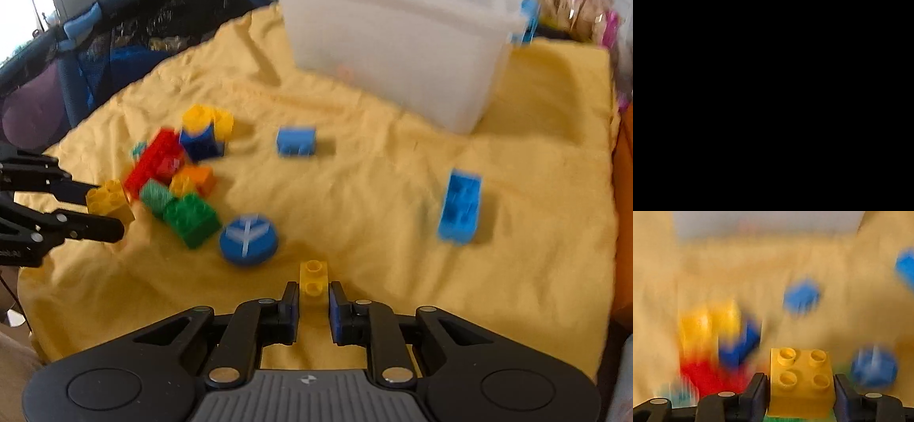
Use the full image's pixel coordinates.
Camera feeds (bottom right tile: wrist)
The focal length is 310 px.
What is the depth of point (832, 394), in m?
0.129
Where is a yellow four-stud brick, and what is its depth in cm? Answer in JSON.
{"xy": [801, 382], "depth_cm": 13.3}
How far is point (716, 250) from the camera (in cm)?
33.4
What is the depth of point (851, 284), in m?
0.309
